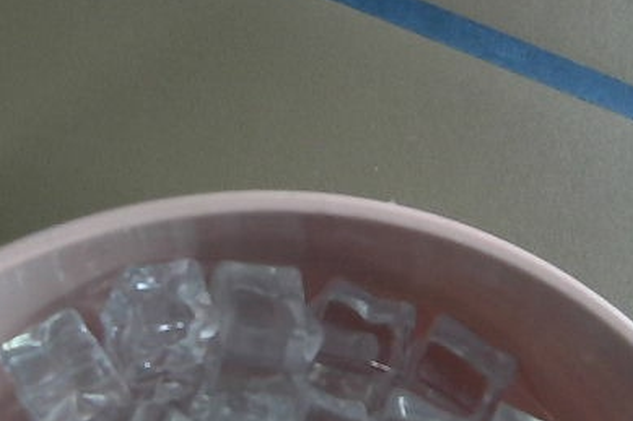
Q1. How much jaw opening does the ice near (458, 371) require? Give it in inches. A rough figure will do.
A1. 1 inch

